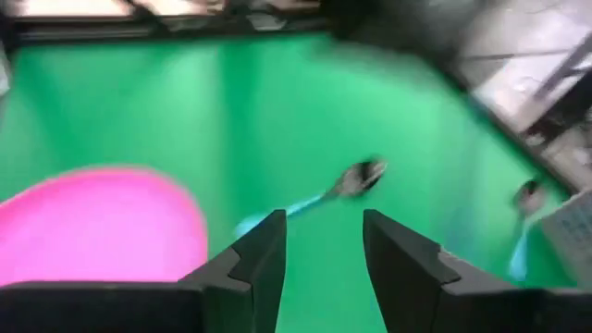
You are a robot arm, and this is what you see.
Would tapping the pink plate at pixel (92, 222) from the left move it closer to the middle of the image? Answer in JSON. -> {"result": "yes"}
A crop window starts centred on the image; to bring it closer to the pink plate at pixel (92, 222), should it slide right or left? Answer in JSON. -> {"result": "left"}
